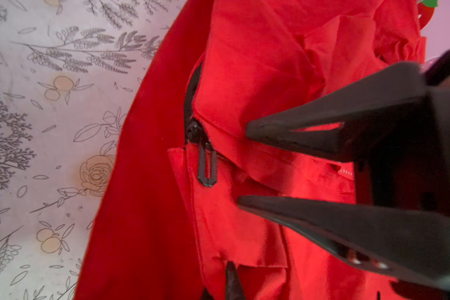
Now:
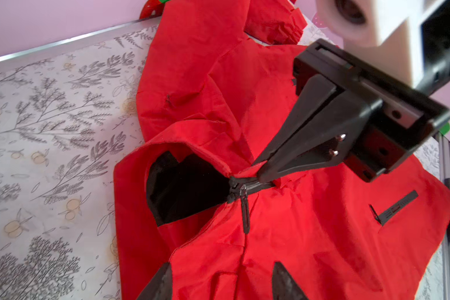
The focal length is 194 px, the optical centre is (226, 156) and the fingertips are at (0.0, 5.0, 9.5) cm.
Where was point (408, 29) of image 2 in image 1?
out of view
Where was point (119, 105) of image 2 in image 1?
[181, 6]
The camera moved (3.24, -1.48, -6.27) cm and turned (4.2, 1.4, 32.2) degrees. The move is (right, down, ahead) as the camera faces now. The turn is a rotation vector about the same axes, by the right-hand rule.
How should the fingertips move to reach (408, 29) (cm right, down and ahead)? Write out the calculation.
Match in image 1: out of view, so can't triangulate
Depth by eye ~ 8.8 cm
Right of the camera ~ 8.2 cm
Down from the camera ~ -5.4 cm
Offset = (right, down, depth) - fingertips = (8.2, -5.4, 8.8) - (0.0, 5.0, 9.5) = (8.2, -10.4, -0.7) cm
Is that point where the fingertips would close? no
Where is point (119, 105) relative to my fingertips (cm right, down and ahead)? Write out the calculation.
Match in image 1: (181, 6)
Lens distortion: small, but non-square pixels can throw off triangulation
Depth by eye ~ 26.2 cm
Right of the camera ~ -14.5 cm
Down from the camera ~ -6.5 cm
Offset = (right, down, depth) - fingertips = (-14.5, -6.5, 26.2) - (0.0, 5.0, 9.5) = (-14.5, -11.5, 16.7) cm
Is that point where the fingertips would close? no
